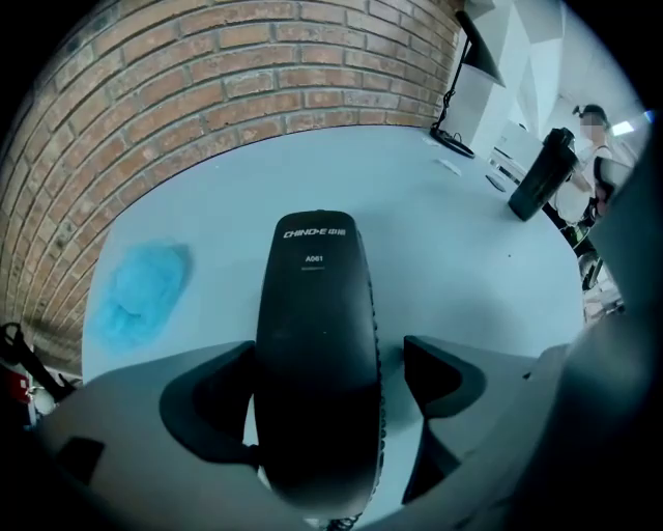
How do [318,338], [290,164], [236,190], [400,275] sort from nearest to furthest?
[318,338]
[400,275]
[236,190]
[290,164]

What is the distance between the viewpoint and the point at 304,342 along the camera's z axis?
0.084m

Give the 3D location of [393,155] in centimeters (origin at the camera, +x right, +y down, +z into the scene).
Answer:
(12.6, -22.2, 27.0)

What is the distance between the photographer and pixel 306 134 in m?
0.327

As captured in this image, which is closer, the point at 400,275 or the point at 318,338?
the point at 318,338

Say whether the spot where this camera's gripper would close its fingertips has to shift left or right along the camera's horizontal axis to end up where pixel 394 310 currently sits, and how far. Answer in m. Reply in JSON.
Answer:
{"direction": "right", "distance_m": 0.042}

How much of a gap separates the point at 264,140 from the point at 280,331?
43.5 centimetres

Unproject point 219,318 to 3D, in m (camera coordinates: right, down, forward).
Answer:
(-0.092, 0.046, 0.108)

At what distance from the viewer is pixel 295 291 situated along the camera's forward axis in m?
0.097

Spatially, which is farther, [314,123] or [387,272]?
[314,123]

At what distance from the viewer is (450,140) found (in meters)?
0.395

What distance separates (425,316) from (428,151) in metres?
0.415

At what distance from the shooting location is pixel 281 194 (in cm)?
18.8

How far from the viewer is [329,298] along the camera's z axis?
9.5cm

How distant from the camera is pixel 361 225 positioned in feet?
0.530

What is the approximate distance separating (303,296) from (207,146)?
430 millimetres

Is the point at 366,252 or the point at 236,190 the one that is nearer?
the point at 366,252

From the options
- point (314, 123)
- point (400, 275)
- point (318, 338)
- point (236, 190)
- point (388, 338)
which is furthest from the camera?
point (314, 123)

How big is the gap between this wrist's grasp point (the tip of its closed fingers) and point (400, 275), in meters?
0.073

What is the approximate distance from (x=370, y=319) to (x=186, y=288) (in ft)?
0.548

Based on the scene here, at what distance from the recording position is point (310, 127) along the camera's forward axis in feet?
1.128

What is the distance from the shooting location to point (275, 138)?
317mm

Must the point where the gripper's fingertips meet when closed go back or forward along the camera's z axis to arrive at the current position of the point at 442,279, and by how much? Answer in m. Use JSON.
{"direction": "forward", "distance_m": 0.022}

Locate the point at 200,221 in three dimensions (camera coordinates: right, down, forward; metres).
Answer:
(-0.170, -0.055, 0.165)

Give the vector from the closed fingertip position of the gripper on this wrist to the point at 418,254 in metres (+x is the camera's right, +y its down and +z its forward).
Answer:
(0.079, -0.062, 0.035)

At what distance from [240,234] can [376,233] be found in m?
0.144

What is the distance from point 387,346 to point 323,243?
0.292ft
